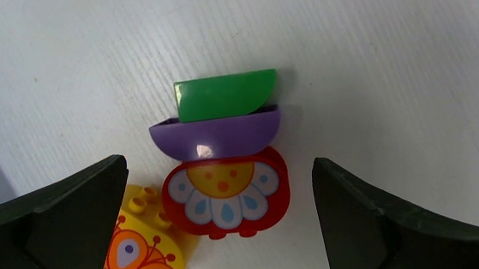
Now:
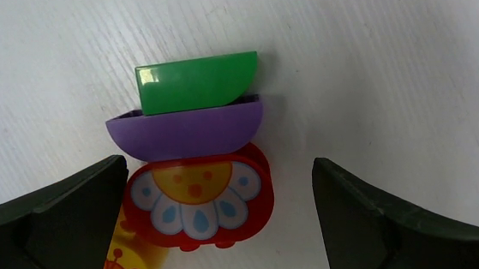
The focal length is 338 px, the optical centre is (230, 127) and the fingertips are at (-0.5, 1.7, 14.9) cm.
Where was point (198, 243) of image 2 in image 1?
[225, 232]
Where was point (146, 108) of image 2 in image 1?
[182, 117]
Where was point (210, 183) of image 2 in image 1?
[235, 180]
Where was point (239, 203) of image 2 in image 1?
[260, 197]
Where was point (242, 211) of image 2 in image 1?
[262, 204]
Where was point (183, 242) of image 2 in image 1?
[212, 231]
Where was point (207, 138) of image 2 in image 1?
[233, 142]
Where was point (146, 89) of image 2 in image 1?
[182, 101]
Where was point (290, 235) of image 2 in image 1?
[305, 228]
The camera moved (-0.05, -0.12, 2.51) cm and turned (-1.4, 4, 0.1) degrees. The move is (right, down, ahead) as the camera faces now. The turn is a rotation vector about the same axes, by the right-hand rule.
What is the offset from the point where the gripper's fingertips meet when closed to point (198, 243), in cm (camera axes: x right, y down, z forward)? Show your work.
Same point in image 1: (225, 232)
Lens distortion: small
With the camera's turn undone = (225, 232) rotated by (1.4, -4, -0.1) degrees = (202, 223)
Shift in y = 223 - 243 = -20 px
Pixels from centre = 223 - 127 = 96 px
Depth = (focal length * move down - pixels from centre * move ahead) / shift = (338 * (-0.12) - 96 * 2.51) / (-20) = (-40.56 - 240.96) / (-20) = -281.52 / (-20) = 14.1 cm
Right of the camera = (x - centre x) * depth / focal length = (198 - 230) * 14.1 / 338 = -1.3 cm
Down from the camera = (y - centre y) * depth / focal length = (243 - 127) * 14.1 / 338 = 4.8 cm
Offset = (right, down, depth) - fingertips = (-1.3, 4.8, 14.1) - (-0.5, 1.7, 14.9) = (-0.8, 3.1, -0.8) cm
Between the fingers? maybe
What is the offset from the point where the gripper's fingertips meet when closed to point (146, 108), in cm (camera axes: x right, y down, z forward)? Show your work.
Same point in image 1: (182, 117)
Lens distortion: small
With the camera's turn undone = (182, 117) rotated by (1.4, -4, -0.1) degrees = (158, 109)
Shift in x = 158 - 146 = 12 px
Pixels from centre = 158 - 230 = -72 px
Depth = (focal length * move right - pixels from centre * move ahead) / shift = (338 * (-0.05) - (-72) * 2.51) / 12 = (-16.9 - (-180.72)) / 12 = 163.82 / 12 = 13.7 cm
Right of the camera = (x - centre x) * depth / focal length = (146 - 230) * 13.7 / 338 = -3.4 cm
Down from the camera = (y - centre y) * depth / focal length = (108 - 127) * 13.7 / 338 = -0.8 cm
Offset = (right, down, depth) - fingertips = (-3.4, -0.8, 13.7) - (-0.5, 1.7, 14.9) = (-2.9, -2.5, -1.2) cm
Between the fingers? no
